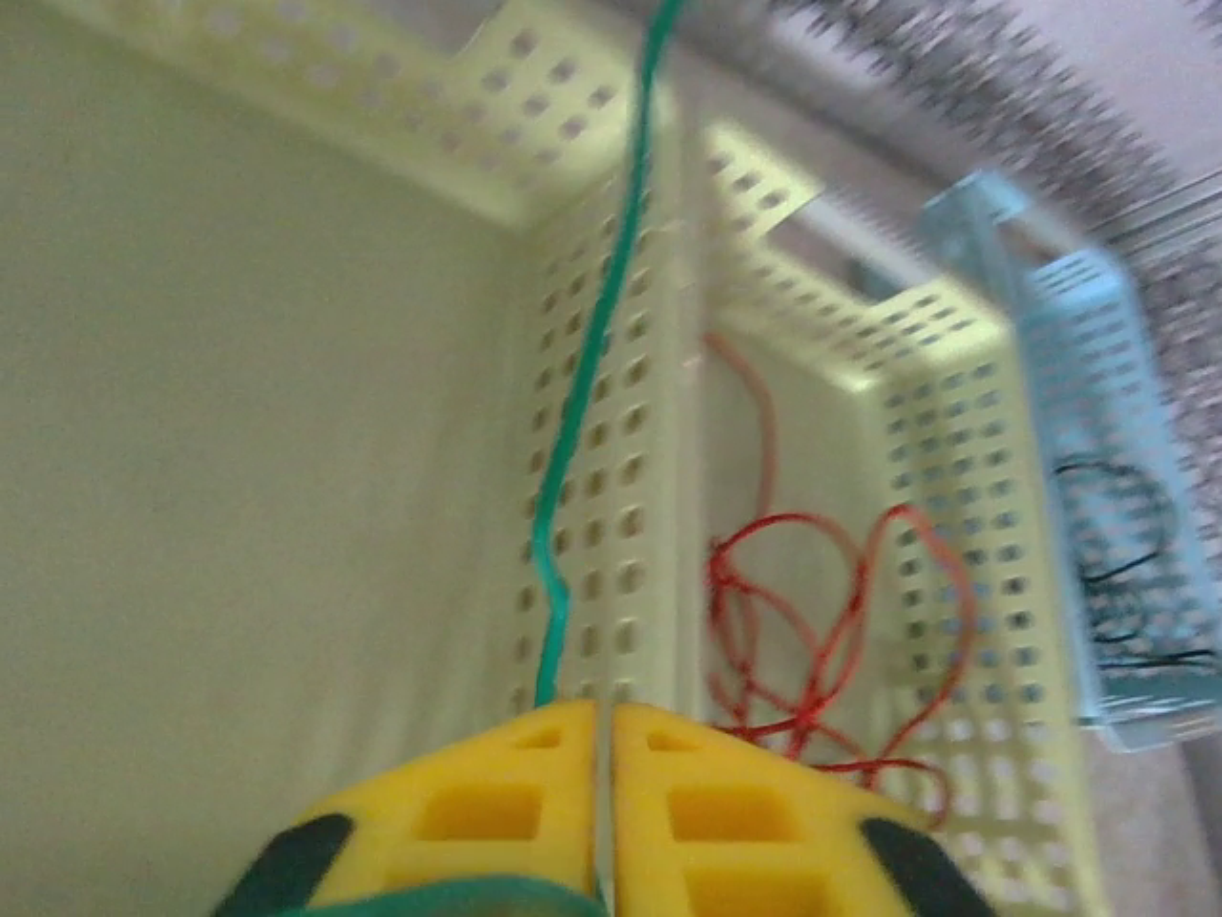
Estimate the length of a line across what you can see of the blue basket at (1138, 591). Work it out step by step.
Physical span ≈ 30.0 cm
Edge pixels: (1000, 176), (1186, 736)
Span in the image = √((1186 − 1000)² + (736 − 176)²) = 590 px
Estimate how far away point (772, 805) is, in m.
0.07
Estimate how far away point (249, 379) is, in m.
0.21
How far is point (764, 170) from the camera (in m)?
0.27
